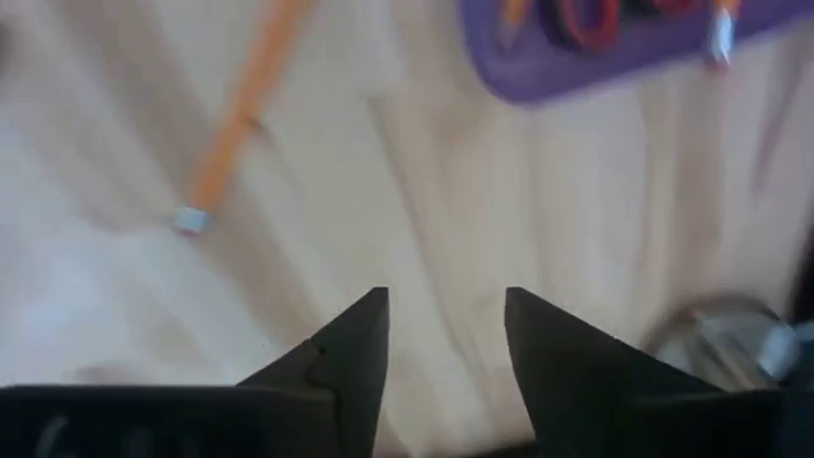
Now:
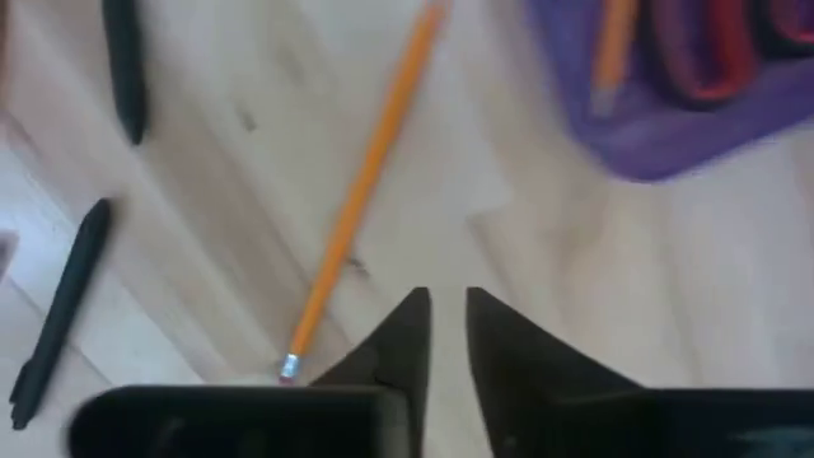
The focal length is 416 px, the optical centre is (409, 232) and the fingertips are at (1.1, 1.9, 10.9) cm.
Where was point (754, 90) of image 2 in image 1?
[620, 41]
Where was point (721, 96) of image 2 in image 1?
[596, 41]
